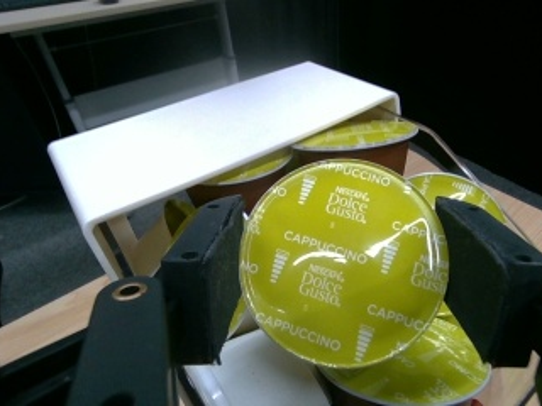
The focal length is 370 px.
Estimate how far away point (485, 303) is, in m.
0.074
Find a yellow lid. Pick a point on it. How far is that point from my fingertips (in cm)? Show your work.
Where the fingertips would meet: at (334, 224), depth ≈ 11.2 cm
Yellow lid: at (344, 254), depth ≈ 8.7 cm
Ahead = object depth - fingertip depth = 8.7 - 11.2 = -2.5 cm
Right of the fingertips ≈ 0.0 cm
Down from the fingertips ≈ 0.6 cm
Straight-line distance = √(ahead² + right² + down²) = √((-2.5)² + 0.0² + 0.6²) = 2.6 cm
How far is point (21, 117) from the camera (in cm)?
118.0
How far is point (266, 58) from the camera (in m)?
1.850
